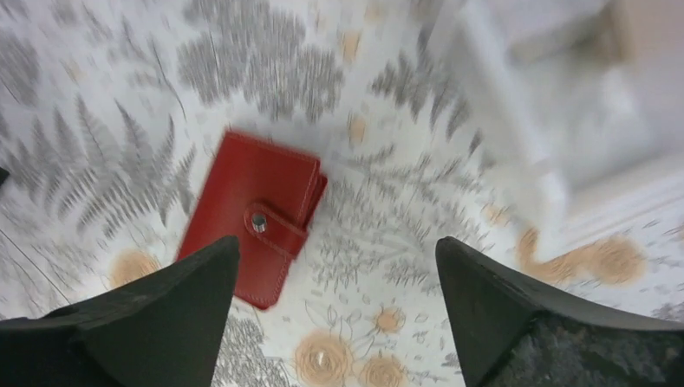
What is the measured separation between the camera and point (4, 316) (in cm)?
27.5

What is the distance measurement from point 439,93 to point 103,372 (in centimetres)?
23.9

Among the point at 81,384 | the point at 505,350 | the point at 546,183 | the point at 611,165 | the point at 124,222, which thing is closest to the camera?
the point at 81,384

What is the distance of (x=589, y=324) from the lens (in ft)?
0.21

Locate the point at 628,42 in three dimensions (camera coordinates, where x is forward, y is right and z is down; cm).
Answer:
(24.6, 18.7, -9.9)

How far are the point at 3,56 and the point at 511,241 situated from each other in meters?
0.39

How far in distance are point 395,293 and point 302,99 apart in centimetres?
14.7

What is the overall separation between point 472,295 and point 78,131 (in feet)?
0.96

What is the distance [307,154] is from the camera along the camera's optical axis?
0.780 ft

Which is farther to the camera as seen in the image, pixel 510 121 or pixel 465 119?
pixel 465 119

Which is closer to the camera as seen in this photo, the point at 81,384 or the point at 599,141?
the point at 81,384

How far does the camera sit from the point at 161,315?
0.09 metres

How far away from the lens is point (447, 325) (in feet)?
0.83

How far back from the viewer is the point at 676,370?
4.7 centimetres

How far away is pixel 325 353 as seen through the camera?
0.26 metres

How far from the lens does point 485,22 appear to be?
0.18 m

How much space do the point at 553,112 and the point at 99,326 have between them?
27.0 cm

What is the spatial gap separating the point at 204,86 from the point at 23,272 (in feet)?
0.64

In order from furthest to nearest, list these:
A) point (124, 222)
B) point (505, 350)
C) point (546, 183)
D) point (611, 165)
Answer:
1. point (124, 222)
2. point (611, 165)
3. point (546, 183)
4. point (505, 350)

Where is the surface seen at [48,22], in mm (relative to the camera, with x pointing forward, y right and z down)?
(275, -217, -127)

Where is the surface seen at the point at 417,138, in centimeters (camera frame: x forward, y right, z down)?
(25.5, 5.1, -3.7)

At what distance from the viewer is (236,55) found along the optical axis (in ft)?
0.87

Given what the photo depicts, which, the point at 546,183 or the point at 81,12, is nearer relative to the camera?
the point at 546,183
